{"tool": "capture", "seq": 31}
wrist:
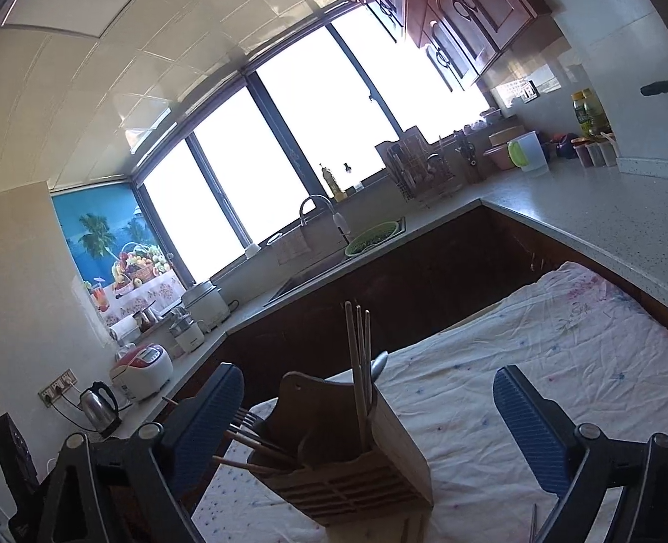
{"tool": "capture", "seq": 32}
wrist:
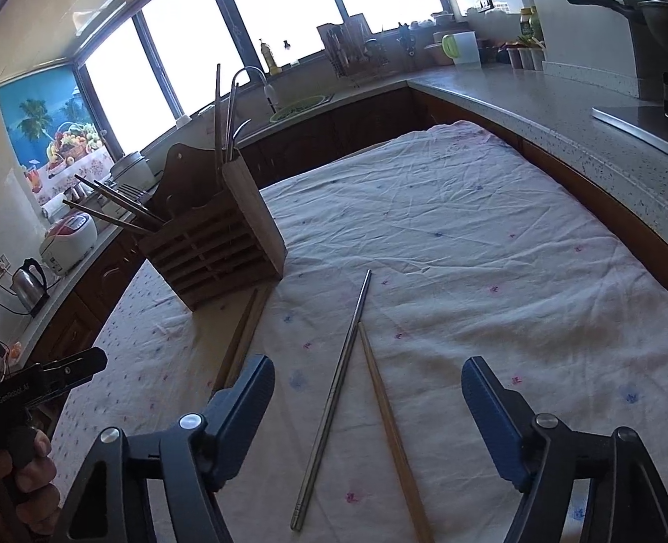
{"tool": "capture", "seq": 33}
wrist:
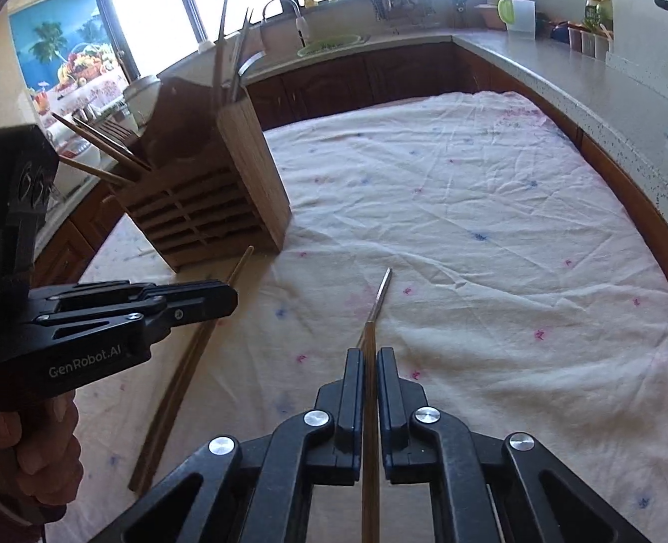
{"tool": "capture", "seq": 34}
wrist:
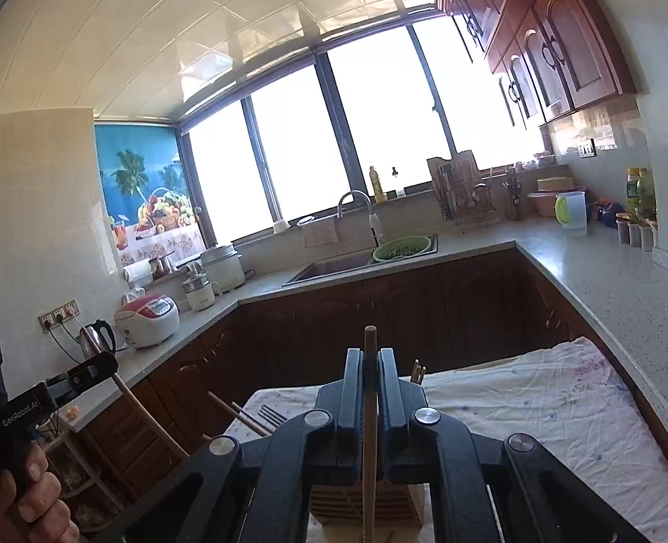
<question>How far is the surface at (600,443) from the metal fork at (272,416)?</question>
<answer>approximately 61 centimeters</answer>
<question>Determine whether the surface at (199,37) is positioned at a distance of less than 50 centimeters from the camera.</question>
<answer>no</answer>
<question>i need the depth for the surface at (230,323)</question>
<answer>approximately 156 centimeters</answer>
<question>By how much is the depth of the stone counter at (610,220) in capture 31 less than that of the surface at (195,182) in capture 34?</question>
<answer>197 centimeters</answer>
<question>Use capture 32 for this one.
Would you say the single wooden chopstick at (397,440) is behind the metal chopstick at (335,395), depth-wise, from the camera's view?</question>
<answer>no</answer>
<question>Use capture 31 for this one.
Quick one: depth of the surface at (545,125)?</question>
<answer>approximately 114 centimeters</answer>
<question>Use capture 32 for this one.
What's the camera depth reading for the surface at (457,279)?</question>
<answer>approximately 23 centimeters</answer>
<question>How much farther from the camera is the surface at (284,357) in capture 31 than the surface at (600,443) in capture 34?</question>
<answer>131 centimeters</answer>
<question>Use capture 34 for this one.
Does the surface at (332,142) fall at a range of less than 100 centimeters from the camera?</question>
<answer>no</answer>
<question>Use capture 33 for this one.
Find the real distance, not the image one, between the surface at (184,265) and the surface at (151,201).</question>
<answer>approximately 9 centimeters</answer>
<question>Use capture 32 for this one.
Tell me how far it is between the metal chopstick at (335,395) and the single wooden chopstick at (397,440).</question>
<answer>approximately 6 centimeters</answer>
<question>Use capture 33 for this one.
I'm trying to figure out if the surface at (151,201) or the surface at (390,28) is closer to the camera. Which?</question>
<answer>the surface at (151,201)</answer>
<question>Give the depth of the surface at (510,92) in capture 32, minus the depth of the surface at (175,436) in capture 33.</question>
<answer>28 centimeters</answer>
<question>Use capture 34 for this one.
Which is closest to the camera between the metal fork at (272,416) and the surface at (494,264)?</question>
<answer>the metal fork at (272,416)</answer>
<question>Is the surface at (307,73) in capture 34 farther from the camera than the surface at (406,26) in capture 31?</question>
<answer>yes</answer>
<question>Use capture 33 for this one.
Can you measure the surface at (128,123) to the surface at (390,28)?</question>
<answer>approximately 145 centimeters</answer>
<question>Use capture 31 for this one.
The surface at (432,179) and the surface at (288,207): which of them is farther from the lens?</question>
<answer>the surface at (288,207)</answer>
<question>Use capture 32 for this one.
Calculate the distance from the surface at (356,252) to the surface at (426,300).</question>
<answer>approximately 11 centimeters</answer>
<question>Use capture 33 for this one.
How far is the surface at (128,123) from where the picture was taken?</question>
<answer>approximately 126 centimeters</answer>
